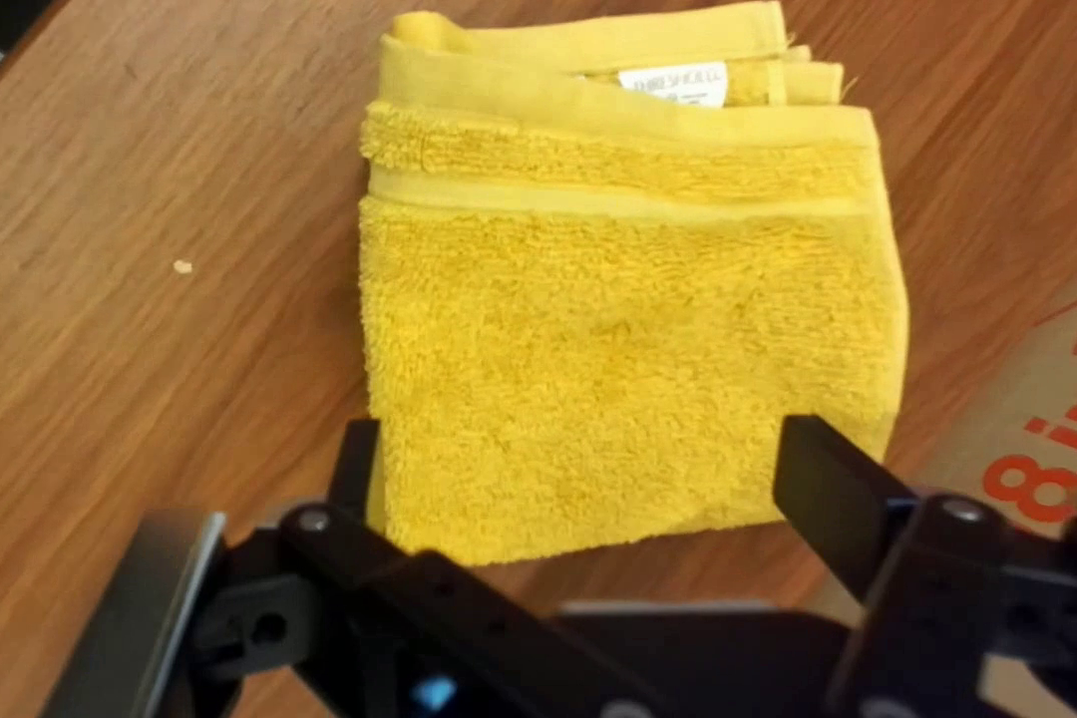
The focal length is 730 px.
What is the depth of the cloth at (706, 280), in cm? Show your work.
True size ≈ 18.0 cm
Edge pixels: (361, 292), (901, 274)
Size in the image = √((901 - 361)² + (292 - 274)²) = 540 px
Depth = focal length × true size / size in the image = 730 × 18.0 / 540 = 24.3 cm
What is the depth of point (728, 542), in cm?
29.9
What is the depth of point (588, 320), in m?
0.243
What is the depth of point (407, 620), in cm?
8.6
